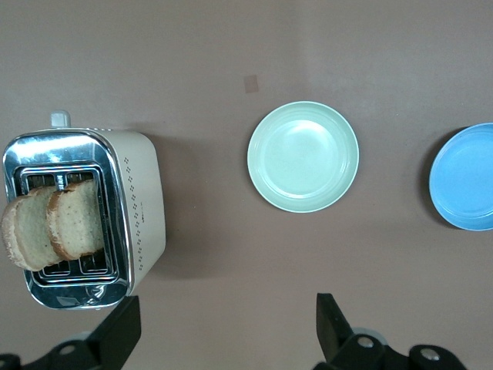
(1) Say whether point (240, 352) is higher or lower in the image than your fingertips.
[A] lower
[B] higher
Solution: [A] lower
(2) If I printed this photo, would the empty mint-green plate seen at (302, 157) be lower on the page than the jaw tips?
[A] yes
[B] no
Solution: [B] no
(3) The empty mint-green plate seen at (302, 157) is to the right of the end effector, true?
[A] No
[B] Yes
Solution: [B] Yes
